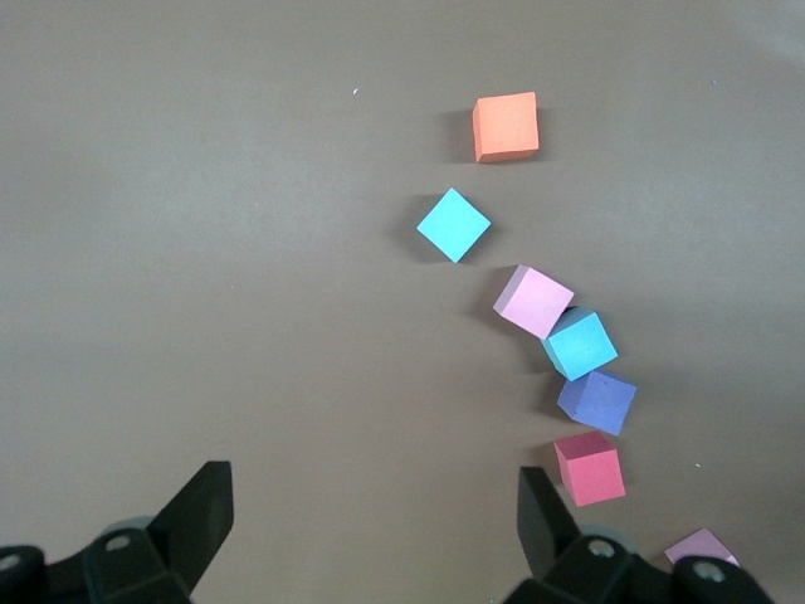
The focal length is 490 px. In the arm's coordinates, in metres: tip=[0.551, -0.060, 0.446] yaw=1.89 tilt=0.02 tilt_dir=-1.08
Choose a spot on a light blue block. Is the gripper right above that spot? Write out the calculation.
Light blue block: at (454, 225)
Spot straight below the gripper: (407, 324)
Offset right in the picture: about 0.056 m
Offset up in the picture: about 0.115 m
Picture right, in the arm's axes = (cos(yaw), sin(yaw)) = (cos(1.89), sin(1.89)) = (-0.314, 0.949)
Picture up, in the arm's axes = (-sin(yaw), cos(yaw)) = (-0.949, -0.314)
Move = offset right * picture right + offset up * picture up = 0.056 * (-0.314, 0.949) + 0.115 * (-0.949, -0.314) = (-0.127, 0.017) m
Goal = tip + move = (0.551, -0.060) + (-0.127, 0.017) = (0.424, -0.043) m
Length of the move = sqrt((-0.127)^2 + 0.017^2) = 0.128 m
Lined up (within 0.02 m)? 0.128 >= 0.02, so no
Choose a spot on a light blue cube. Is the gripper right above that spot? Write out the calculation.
Light blue cube: at (576, 345)
Spot straight below the gripper: (407, 324)
Offset right in the picture: about 0.194 m
Offset up in the picture: about -0.022 m
Picture right, in the arm's axes = (cos(yaw), sin(yaw)) = (cos(1.89), sin(1.89)) = (-0.314, 0.949)
Picture up, in the arm's axes = (-sin(yaw), cos(yaw)) = (-0.949, -0.314)
Move = offset right * picture right + offset up * picture up = 0.194 * (-0.314, 0.949) + (-0.022) * (-0.949, -0.314) = (-0.040, 0.191) m
Goal = tip + move = (0.551, -0.060) + (-0.040, 0.191) = (0.511, 0.131) m
Length of the move = sqrt((-0.040)^2 + 0.191^2) = 0.195 m
Lined up (within 0.02 m)? 0.195 >= 0.02, so no
